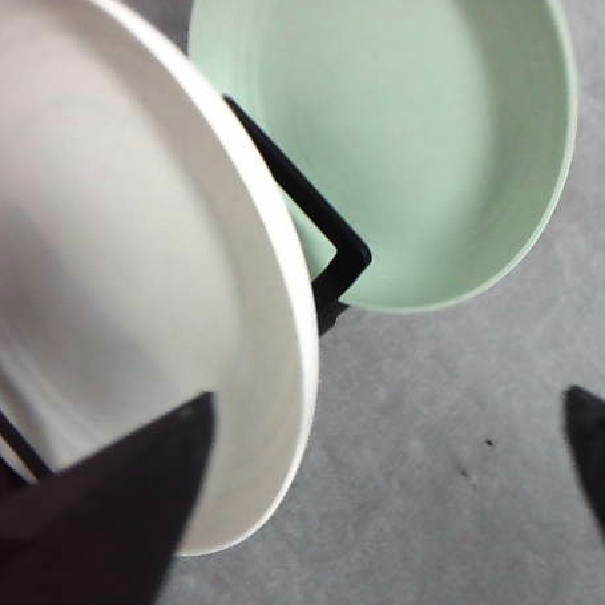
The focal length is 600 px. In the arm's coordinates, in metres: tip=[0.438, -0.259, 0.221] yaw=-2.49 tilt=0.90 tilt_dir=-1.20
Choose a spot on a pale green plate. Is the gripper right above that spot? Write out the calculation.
Pale green plate: pixel (396, 128)
Spot straight below the gripper: (258, 535)
Offset right in the picture ~ 0.033 m
Offset up in the picture ~ 0.170 m
Picture right, in the arm's axes = (cos(yaw), sin(yaw)) = (cos(-2.49), sin(-2.49)) = (-0.795, -0.606)
Picture up, in the arm's axes = (-sin(yaw), cos(yaw)) = (0.606, -0.795)
Move = offset right * picture right + offset up * picture up = 0.033 * (-0.795, -0.606) + 0.170 * (0.606, -0.795) = (0.077, -0.155) m
New position = tip + move = (0.438, -0.259) + (0.077, -0.155) = (0.515, -0.414) m
Distance to move = sqrt(0.077**2 + (-0.155)**2) = 0.173 m
Lined up (within 0.02 m)? 0.173 >= 0.02, so no
